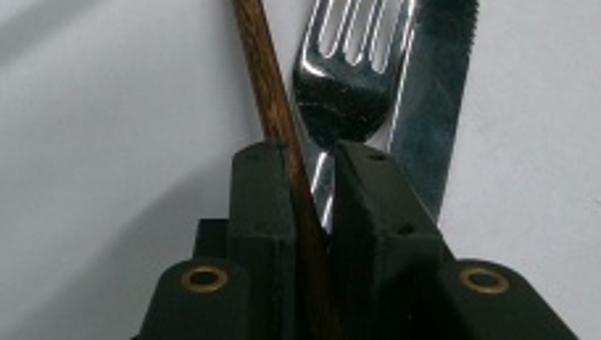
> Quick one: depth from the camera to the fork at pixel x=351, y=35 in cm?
The camera is 13.6 cm from the fork at pixel x=351, y=35.
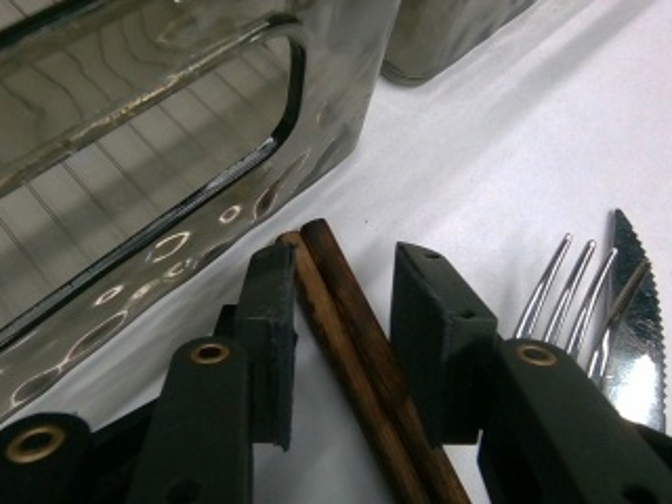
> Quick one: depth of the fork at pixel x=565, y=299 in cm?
The camera is 12.6 cm from the fork at pixel x=565, y=299.
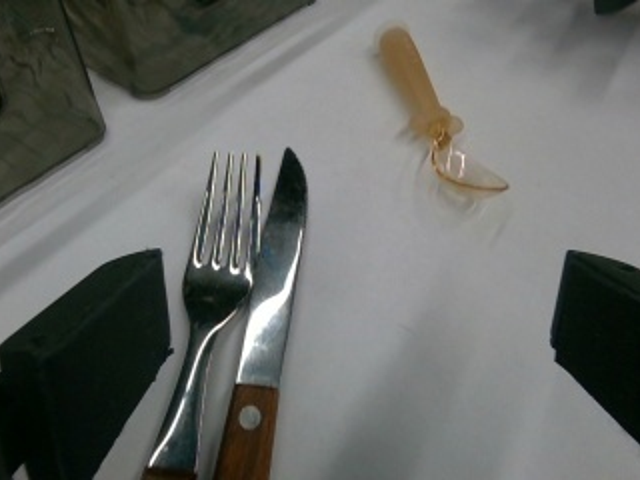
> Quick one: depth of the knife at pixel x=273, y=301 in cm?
The camera is 14.5 cm from the knife at pixel x=273, y=301.
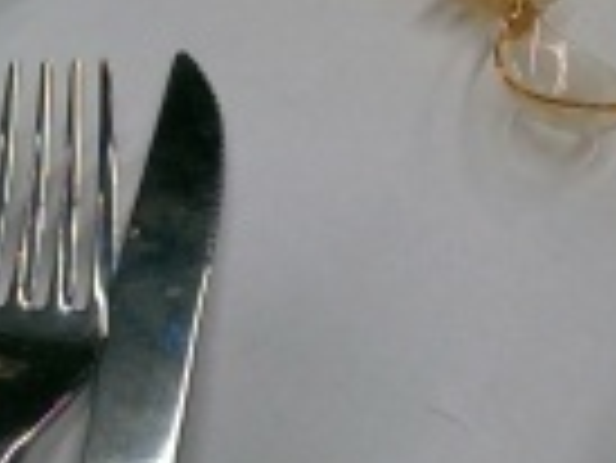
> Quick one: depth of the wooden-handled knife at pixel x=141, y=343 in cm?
The camera is 15.0 cm from the wooden-handled knife at pixel x=141, y=343.
